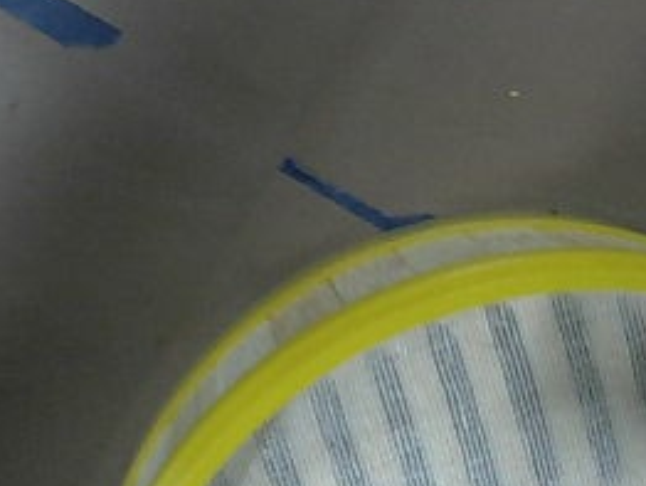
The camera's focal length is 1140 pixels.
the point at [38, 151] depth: 11 inches.
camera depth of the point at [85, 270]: 12 inches.
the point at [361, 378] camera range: 9 inches.
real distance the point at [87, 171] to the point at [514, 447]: 5 inches.
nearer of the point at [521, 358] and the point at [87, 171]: The point at [521, 358].
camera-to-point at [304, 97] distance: 11 inches.
